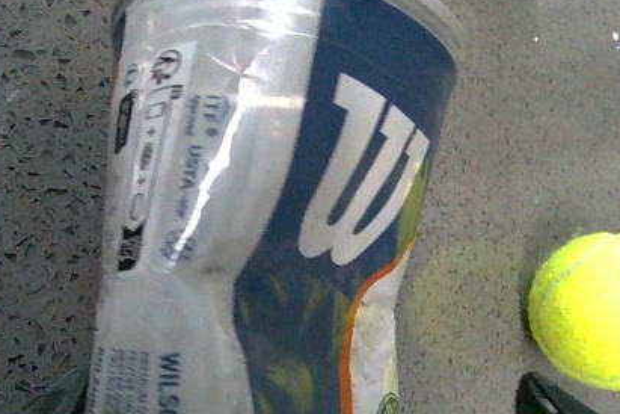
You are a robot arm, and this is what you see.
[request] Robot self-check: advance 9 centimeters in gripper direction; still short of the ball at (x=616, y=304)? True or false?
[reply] True
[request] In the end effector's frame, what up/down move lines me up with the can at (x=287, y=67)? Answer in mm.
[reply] The TCP, moving up or down in the gripper's frame to center on the can at (x=287, y=67), needs to go 50 millimeters up.
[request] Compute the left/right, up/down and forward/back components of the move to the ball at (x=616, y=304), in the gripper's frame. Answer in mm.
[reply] Move the gripper 134 millimeters to the right, 63 millimeters down and 114 millimeters forward.
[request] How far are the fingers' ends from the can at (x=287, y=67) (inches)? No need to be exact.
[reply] About 2 inches straight-line.
